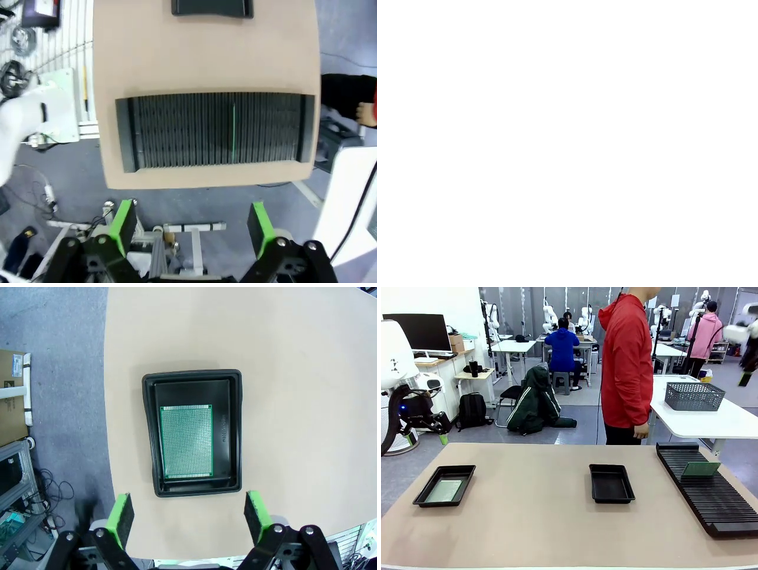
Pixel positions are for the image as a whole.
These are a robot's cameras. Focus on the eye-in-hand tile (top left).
Input: Taking depth into account, what's the distance between the standing BCB at (233, 132) and the rack at (177, 130)?
Output: Looks like 13.5 centimetres.
Input: hey which is further back, the spot at (99, 72) or the spot at (22, 76)
Output: The spot at (22, 76).
Input: Tell me the distance from the viewpoint to the rack at (177, 130).
Output: 49.3 centimetres or so.
Input: what depth is the standing BCB at (233, 132) at
Output: Roughly 50.0 centimetres.
Input: Of the spot at (247, 237) and the spot at (252, 91), which has the smaller depth?
Output: The spot at (252, 91), by the look of it.
Input: Tell me which of the spot at (69, 199) and the spot at (24, 119) is more distant from the lens.
Output: That's the spot at (69, 199).
Input: How far does the spot at (22, 76) sit from the spot at (99, 72)?
Output: I'd say 39.5 centimetres.
Input: Depth of the spot at (317, 34) from the viewer?
Output: Estimated at 44.4 centimetres.
